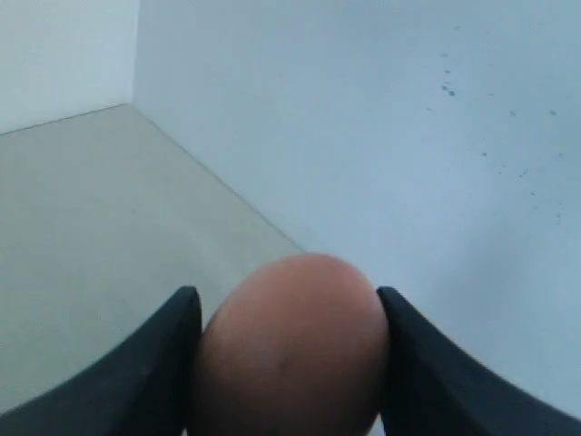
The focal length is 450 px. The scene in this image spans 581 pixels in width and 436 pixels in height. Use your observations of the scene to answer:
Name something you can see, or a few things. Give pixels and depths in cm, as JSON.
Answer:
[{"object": "pale wall", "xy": [409, 137], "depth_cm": 48.9}]

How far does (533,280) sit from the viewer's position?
0.467m

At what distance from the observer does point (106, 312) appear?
0.531 m

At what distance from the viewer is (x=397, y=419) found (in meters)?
0.097

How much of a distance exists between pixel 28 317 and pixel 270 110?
378 millimetres

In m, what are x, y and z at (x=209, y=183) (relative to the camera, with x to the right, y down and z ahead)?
(-0.135, -0.028, 0.756)

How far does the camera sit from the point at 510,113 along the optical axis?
0.418 meters

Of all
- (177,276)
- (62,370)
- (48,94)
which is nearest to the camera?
(62,370)

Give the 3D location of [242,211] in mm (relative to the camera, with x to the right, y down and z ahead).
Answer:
(-75, 19, 722)

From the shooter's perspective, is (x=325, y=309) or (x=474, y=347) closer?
(x=325, y=309)

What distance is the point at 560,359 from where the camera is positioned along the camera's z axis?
1.584ft

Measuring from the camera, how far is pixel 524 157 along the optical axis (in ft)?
1.396

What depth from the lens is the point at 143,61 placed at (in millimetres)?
730

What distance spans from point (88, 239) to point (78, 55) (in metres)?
0.295

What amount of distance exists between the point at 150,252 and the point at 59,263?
110 millimetres

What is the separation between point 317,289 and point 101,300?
51.8 centimetres

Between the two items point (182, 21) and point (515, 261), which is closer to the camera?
point (515, 261)

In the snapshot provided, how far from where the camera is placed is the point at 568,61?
0.376 meters
